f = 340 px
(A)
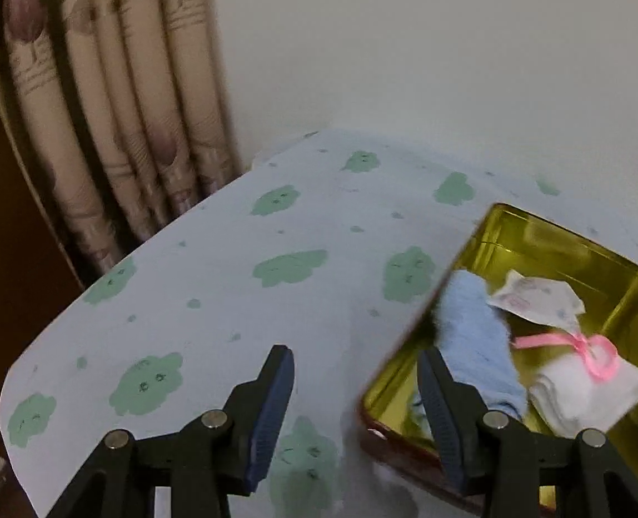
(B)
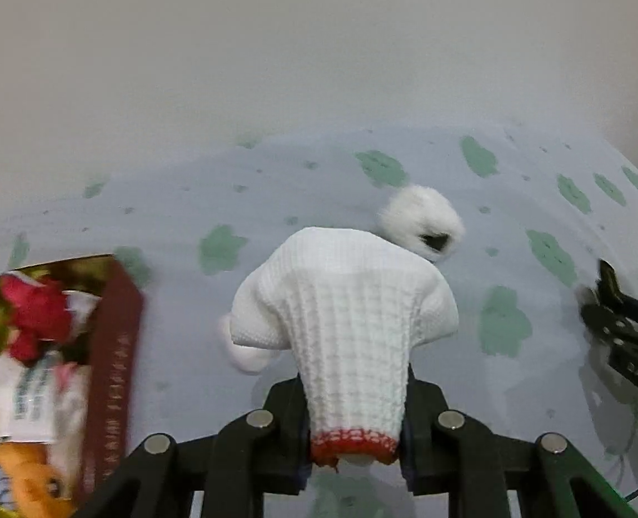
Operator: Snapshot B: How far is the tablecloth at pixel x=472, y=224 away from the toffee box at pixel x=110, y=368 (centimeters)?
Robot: 33.2
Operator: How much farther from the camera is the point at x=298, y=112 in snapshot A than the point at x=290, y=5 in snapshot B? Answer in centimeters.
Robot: 28.4
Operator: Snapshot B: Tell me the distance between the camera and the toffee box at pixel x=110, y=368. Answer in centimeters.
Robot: 19.7
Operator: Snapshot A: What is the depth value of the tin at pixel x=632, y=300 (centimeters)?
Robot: 21.5
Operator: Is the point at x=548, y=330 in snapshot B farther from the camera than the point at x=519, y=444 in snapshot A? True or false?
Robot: true
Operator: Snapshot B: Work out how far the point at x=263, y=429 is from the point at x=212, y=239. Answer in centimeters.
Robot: 25.1
